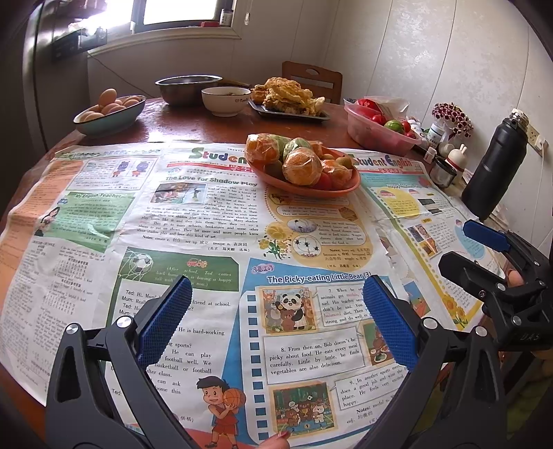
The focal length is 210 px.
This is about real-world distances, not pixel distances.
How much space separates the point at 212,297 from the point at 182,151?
0.226 metres

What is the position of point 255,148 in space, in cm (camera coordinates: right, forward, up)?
(-2.3, 22.6, 8.1)

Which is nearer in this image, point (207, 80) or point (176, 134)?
point (176, 134)

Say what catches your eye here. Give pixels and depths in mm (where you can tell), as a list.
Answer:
- black flask (494, 169)
- newspaper (207, 221): 200 mm

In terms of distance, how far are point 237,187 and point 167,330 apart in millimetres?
194

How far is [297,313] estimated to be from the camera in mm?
152

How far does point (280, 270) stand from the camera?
177 millimetres

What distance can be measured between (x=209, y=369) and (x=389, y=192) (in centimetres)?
33.7

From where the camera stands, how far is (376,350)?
0.133 m

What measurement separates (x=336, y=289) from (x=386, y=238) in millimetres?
106

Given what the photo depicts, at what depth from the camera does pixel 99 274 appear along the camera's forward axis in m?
0.132

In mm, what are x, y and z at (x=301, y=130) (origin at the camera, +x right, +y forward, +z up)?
(55, 436, 199)

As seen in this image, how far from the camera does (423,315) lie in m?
0.161

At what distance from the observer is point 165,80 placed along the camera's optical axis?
0.459 m

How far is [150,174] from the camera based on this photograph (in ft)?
0.779

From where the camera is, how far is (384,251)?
0.699 feet

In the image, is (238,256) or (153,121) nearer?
(238,256)

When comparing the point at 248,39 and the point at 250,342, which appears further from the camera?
the point at 248,39
